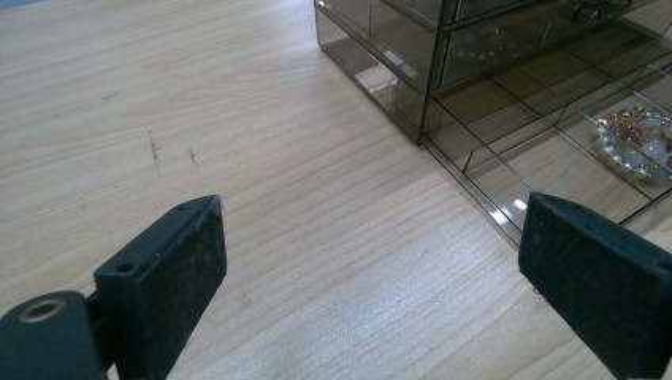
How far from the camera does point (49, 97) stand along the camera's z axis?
0.251m

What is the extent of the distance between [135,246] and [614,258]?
93mm

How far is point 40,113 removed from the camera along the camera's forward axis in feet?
0.788

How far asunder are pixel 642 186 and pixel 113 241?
27.9cm

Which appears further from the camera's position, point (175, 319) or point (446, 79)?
point (446, 79)

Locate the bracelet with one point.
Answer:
(633,144)

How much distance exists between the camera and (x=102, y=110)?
0.786ft

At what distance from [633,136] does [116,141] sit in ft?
1.043

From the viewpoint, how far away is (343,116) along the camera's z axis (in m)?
0.225

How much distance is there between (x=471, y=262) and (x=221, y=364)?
118 millimetres

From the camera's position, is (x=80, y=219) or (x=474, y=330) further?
(x=80, y=219)

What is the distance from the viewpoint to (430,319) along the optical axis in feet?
0.477

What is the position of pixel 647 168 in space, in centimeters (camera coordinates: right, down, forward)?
(17.2, -1.2, 18.8)

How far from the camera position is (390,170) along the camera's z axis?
0.641ft

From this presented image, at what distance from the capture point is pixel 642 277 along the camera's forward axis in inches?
2.39

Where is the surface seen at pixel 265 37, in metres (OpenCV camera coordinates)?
(-0.060, -0.129, 0.290)

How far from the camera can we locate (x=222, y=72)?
261 millimetres

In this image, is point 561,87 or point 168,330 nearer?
point 168,330
